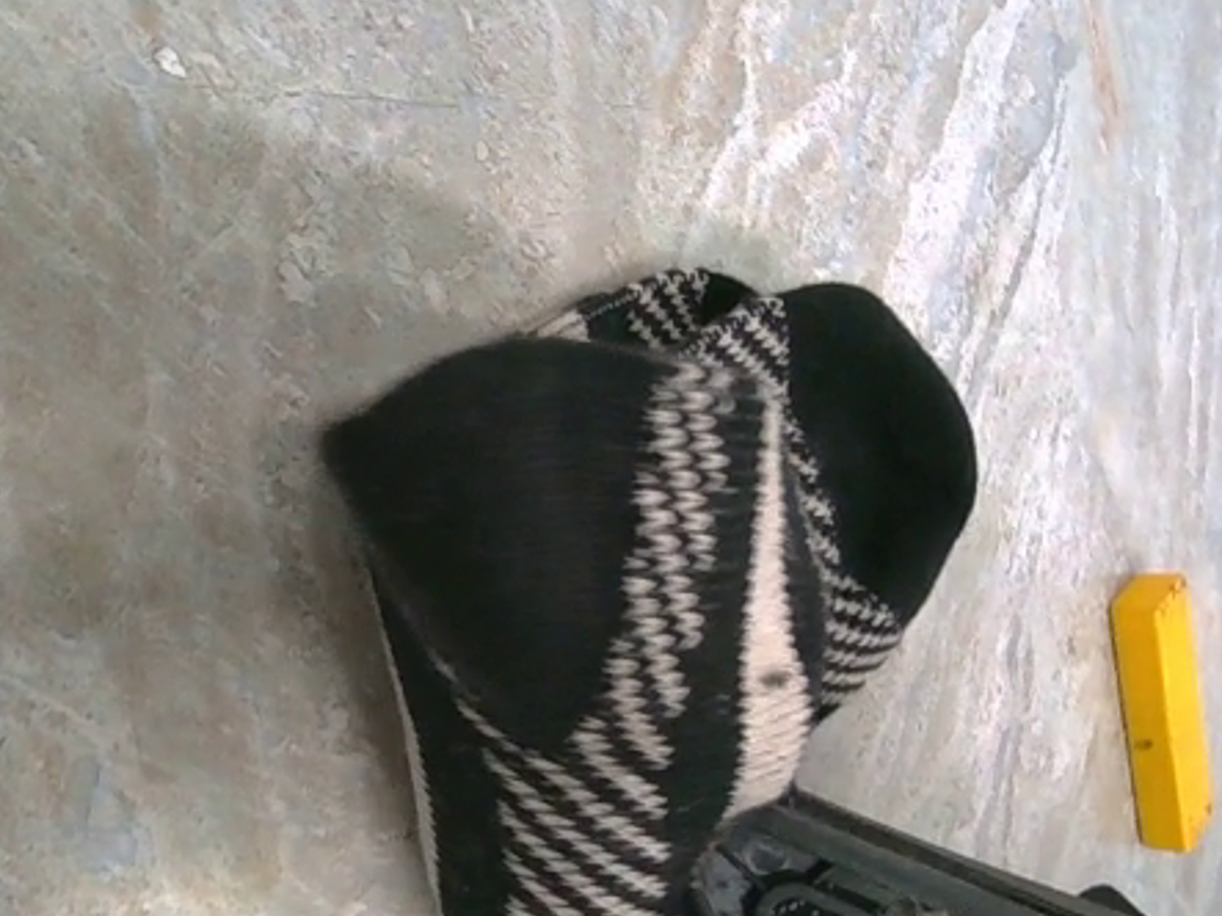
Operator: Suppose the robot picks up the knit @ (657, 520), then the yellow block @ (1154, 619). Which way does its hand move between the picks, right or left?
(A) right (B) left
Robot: (A)
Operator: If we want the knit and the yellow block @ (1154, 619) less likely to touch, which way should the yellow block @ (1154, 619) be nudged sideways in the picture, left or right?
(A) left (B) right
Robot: (B)
